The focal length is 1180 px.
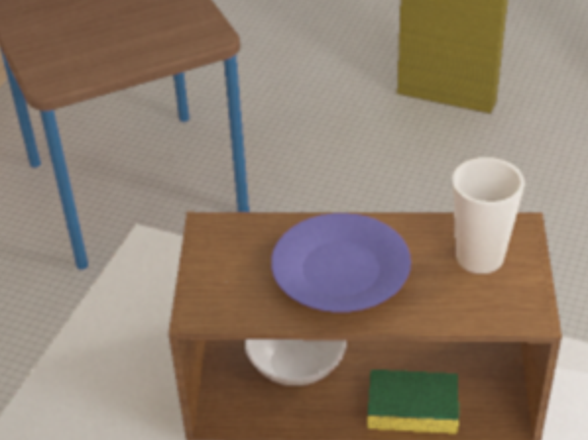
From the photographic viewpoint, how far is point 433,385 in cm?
133.9

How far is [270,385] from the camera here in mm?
1384

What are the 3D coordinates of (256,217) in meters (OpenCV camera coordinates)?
(-0.042, -0.003, 1.333)

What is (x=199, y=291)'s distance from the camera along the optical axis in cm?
125.1

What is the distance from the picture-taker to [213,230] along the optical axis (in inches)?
51.92

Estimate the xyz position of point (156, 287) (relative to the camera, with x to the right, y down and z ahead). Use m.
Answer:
(-0.178, 0.088, 1.522)

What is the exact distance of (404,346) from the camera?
1.421 meters

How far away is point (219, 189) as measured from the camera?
107.18 inches

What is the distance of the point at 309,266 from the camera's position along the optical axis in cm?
126.7

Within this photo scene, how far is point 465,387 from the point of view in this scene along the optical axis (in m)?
1.372

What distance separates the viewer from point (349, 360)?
1.408 meters
